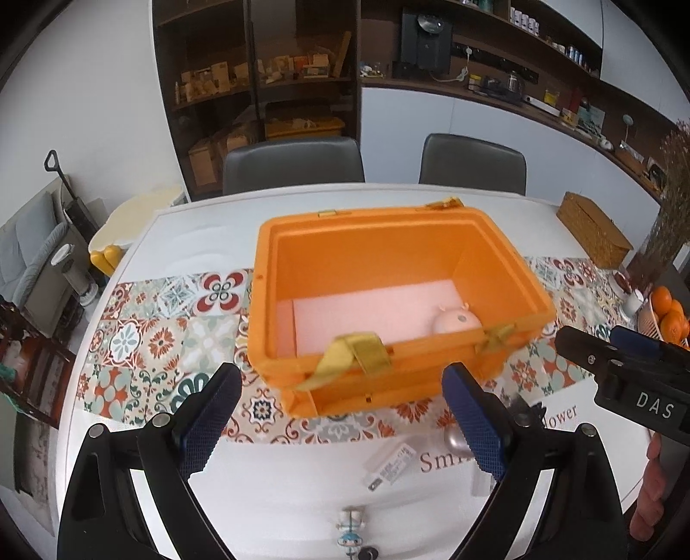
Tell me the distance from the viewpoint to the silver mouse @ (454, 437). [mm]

246 millimeters

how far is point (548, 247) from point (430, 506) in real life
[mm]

620 millimeters

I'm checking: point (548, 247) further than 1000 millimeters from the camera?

No

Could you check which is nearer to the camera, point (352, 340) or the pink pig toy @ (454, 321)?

Point (352, 340)

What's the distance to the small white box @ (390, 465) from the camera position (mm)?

222 millimeters

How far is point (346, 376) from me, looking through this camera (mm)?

200 millimeters

